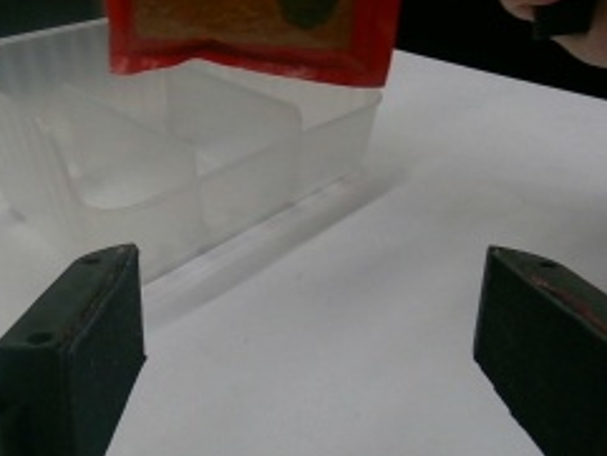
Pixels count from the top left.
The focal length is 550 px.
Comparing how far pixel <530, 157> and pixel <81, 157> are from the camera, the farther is pixel <530, 157>.
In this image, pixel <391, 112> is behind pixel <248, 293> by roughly 214mm.
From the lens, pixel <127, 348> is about 89mm away.
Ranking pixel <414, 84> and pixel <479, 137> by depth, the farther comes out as pixel <414, 84>.
